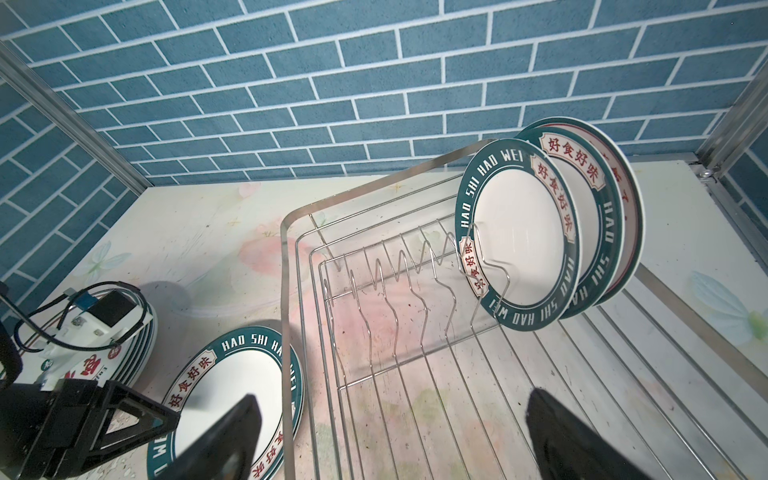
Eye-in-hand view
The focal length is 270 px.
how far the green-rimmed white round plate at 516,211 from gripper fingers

0.24m

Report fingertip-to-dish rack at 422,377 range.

0.24m

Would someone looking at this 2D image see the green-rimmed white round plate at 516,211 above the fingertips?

yes

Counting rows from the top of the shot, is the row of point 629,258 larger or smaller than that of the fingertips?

smaller

